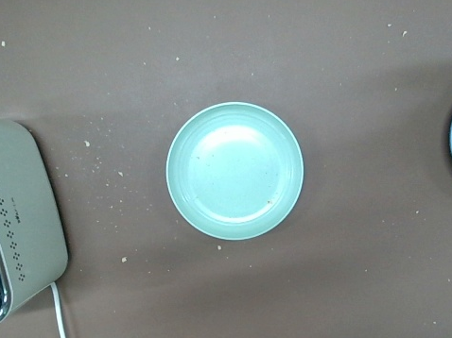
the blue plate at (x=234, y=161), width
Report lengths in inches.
7.8 inches
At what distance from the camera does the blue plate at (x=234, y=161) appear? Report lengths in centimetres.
54.5 centimetres
